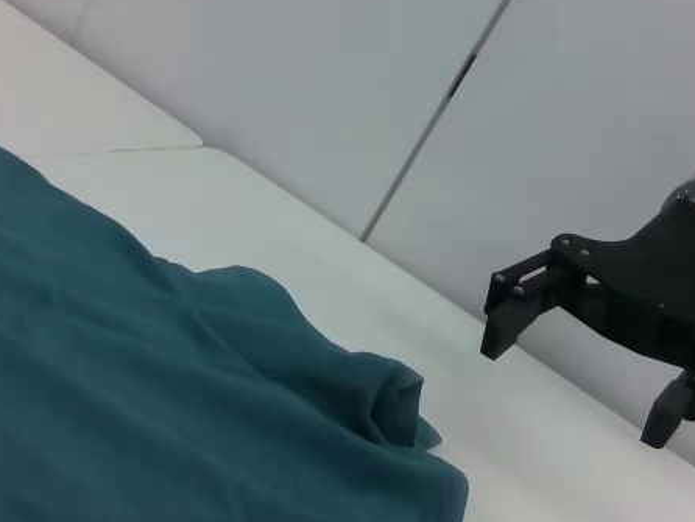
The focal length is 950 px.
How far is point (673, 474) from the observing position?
2.560 feet

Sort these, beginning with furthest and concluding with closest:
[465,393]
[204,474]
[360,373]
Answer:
[465,393]
[360,373]
[204,474]

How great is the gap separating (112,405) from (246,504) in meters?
0.076

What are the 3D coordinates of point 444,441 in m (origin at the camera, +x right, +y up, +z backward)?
(0.061, -0.114, -0.608)

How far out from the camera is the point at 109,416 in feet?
1.422

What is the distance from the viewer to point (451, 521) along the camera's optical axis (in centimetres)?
50.3

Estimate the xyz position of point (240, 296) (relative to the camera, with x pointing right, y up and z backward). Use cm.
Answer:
(-6.9, -2.3, -61.0)

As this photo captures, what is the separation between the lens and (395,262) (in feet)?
2.932

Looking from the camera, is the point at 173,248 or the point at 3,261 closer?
the point at 3,261

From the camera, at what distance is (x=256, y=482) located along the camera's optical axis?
453 millimetres

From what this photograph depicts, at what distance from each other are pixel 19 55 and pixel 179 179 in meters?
0.215

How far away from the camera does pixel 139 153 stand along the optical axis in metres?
0.791

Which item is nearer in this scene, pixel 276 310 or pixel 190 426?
pixel 190 426

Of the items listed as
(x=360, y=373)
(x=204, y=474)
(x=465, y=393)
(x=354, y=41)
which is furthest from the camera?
(x=354, y=41)

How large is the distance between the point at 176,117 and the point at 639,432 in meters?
0.520

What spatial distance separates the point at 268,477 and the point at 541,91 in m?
0.491

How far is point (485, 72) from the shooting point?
0.843 m

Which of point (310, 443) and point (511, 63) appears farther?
point (511, 63)

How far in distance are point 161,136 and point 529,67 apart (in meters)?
0.334

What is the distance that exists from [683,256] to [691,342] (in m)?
0.051

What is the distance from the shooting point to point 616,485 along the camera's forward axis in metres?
0.696

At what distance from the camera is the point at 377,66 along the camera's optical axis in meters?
0.872

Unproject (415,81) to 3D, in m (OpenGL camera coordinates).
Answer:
(0.061, 0.163, -0.863)
